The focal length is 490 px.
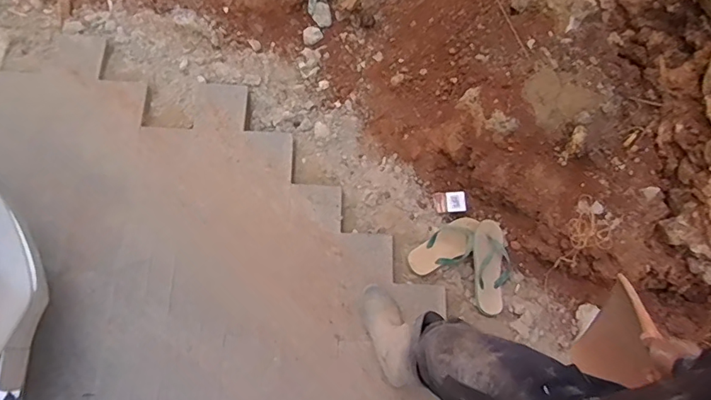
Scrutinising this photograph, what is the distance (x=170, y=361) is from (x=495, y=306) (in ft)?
3.018

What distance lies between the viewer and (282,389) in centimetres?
129.9

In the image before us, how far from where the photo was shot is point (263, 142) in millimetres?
1547

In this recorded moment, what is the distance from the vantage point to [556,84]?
1.446 meters

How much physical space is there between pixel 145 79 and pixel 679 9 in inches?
60.73

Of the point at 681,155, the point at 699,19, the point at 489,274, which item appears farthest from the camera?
the point at 489,274

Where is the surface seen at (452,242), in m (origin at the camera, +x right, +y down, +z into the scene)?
(0.295, 0.130, 1.503)

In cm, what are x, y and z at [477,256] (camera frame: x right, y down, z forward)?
(37.4, 17.3, 151.0)

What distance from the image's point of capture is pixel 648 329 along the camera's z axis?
2.567 feet

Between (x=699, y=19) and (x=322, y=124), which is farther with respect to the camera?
(x=322, y=124)

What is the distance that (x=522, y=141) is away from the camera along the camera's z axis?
1.425 m

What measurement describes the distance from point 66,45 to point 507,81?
1421 mm

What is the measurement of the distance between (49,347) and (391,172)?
1075mm

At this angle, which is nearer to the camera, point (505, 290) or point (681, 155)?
point (681, 155)

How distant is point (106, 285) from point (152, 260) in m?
0.133

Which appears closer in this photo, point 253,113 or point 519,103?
point 519,103

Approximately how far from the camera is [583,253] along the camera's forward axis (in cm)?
140.6

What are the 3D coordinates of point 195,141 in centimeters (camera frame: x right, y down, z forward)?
(-49.5, -18.0, 152.0)

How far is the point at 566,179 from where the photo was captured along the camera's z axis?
55.74 inches

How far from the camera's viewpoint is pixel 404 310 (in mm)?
1371

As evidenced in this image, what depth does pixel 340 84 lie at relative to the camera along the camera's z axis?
1.673 meters

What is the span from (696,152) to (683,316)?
0.504m

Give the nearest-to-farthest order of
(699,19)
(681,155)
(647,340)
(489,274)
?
(647,340) → (699,19) → (681,155) → (489,274)
